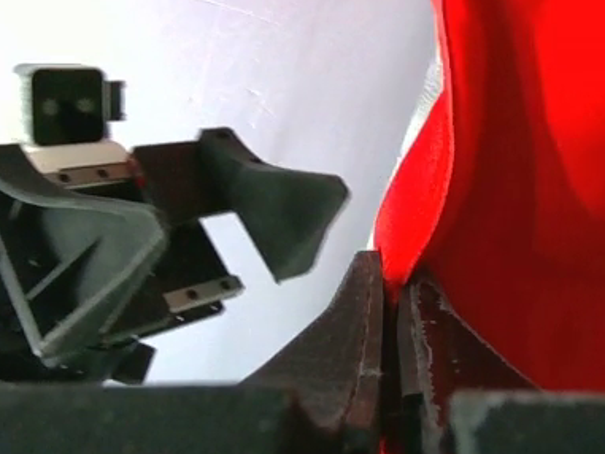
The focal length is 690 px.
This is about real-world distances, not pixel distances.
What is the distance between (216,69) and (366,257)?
0.600 metres

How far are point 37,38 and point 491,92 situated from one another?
0.646 m

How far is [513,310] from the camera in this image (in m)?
0.148

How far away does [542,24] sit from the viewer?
0.143m

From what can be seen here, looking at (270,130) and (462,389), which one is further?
(270,130)

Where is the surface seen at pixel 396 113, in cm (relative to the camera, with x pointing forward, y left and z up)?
(71.9, -10.1, 12.0)

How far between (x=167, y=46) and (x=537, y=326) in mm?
614

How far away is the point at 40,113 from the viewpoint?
372 mm

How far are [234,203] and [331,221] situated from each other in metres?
0.072

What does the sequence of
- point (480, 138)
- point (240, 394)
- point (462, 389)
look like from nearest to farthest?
point (240, 394) < point (462, 389) < point (480, 138)

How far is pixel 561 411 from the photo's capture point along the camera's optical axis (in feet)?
0.106

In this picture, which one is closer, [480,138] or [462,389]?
[462,389]

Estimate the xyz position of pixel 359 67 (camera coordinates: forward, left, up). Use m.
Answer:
(0.704, -0.061, 0.165)

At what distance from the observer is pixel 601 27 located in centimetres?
14.1

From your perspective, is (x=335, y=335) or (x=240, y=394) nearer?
(x=240, y=394)

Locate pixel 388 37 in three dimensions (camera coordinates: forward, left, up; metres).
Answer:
(0.693, -0.089, 0.195)

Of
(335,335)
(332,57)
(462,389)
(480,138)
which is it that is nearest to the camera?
(462,389)

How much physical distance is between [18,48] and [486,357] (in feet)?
2.318

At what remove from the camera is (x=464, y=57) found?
0.135m

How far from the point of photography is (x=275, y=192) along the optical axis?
0.355 m

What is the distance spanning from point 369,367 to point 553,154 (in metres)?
0.085

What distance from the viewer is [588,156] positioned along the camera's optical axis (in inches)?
5.75

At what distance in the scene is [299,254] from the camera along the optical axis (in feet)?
1.145
